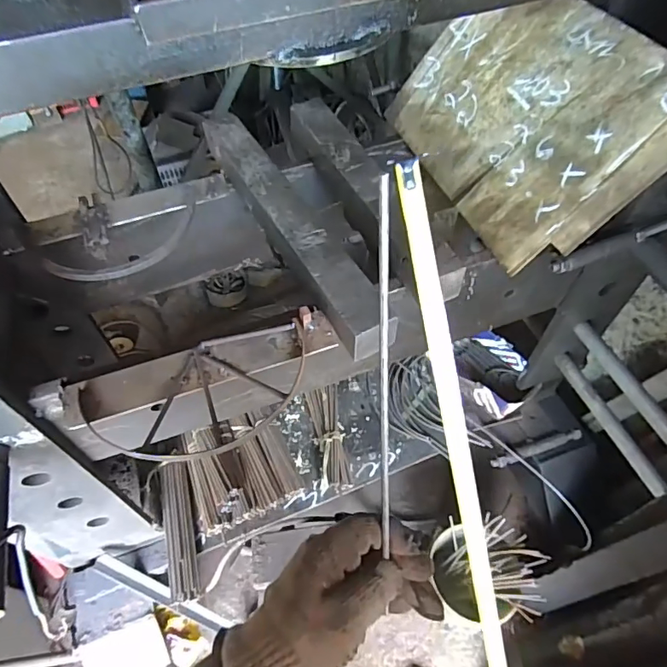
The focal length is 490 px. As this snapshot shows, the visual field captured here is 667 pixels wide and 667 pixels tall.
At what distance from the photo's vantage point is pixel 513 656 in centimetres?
118.0

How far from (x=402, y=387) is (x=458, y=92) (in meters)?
0.634

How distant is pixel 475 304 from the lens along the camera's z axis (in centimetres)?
66.1

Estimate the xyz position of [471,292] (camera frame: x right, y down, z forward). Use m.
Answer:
(0.174, -0.053, 0.624)

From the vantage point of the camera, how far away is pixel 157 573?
3.413 ft

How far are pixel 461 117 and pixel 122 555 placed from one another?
1.029 m

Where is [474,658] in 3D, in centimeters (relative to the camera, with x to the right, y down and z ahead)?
(31.7, 72.9, 115.0)

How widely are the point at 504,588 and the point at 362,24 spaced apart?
3.648 ft

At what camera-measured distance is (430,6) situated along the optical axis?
386mm

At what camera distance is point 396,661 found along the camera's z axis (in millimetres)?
1157

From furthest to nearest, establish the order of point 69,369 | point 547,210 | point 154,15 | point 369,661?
point 369,661 → point 69,369 → point 547,210 → point 154,15

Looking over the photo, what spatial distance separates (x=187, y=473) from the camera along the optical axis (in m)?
0.985

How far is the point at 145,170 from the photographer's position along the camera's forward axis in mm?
1225

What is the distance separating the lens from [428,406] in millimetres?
1074

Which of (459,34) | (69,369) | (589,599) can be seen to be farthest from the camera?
(589,599)

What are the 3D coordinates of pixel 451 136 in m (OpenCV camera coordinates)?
(0.159, -0.267, 0.653)

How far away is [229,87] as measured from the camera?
116.7 cm

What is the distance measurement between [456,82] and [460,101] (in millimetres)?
32

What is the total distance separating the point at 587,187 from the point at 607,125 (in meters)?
0.066

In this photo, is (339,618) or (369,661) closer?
(339,618)

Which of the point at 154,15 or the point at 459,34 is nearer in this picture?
the point at 154,15

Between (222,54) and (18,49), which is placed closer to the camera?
(18,49)

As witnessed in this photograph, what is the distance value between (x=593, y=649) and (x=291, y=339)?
93.5 centimetres
